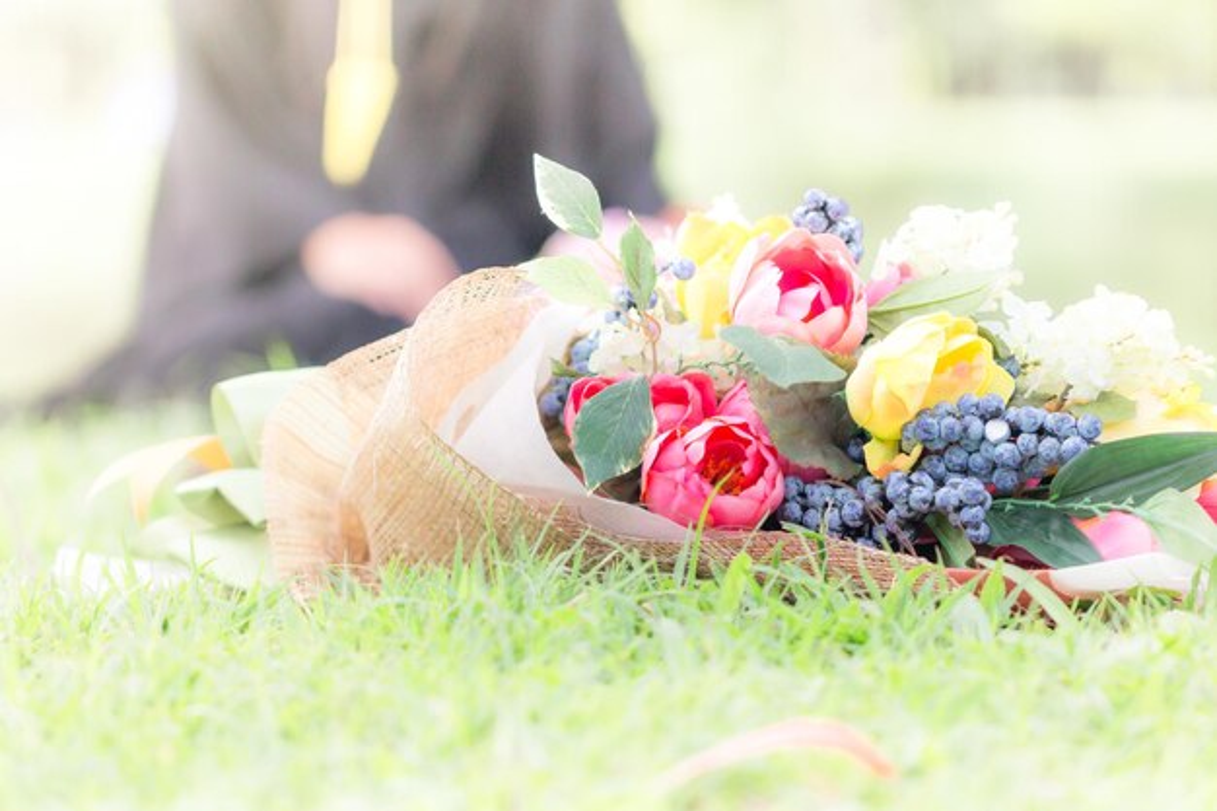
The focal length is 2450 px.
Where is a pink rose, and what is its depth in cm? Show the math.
Position in the image: (803, 292)
Endpoints: (731, 273), (866, 312)
Size in pixels = √((866 − 731)² + (312 − 273)²) = 141 px
Physical size ≈ 6.3 cm
Depth = focal length × physical size / size in pixels = 2450 × 6.3 / 141 = 109.5 cm
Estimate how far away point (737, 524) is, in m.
1.100
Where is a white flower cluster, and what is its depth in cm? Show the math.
Position in the image: (1099, 347)
Endpoints: (994, 329), (1212, 362)
Size in pixels = √((1212 − 994)² + (362 − 329)²) = 220 px
Physical size ≈ 10.0 cm
Depth = focal length × physical size / size in pixels = 2450 × 10.0 / 220 = 111.4 cm
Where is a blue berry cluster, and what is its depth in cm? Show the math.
Position in the image: (887, 508)
Endpoints: (782, 508), (990, 506)
Size in pixels = √((990 − 782)² + (508 − 506)²) = 208 px
Physical size ≈ 9.3 cm
Depth = focal length × physical size / size in pixels = 2450 × 9.3 / 208 = 109.5 cm
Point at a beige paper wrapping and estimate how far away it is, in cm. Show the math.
Position in the image: (432, 491)
Endpoints: (269, 426), (916, 561)
Size in pixels = √((916 − 269)² + (561 − 426)²) = 661 px
Physical size ≈ 30.6 cm
Depth = focal length × physical size / size in pixels = 2450 × 30.6 / 661 = 113.4 cm
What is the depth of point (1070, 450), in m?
1.082
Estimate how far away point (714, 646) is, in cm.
101.0
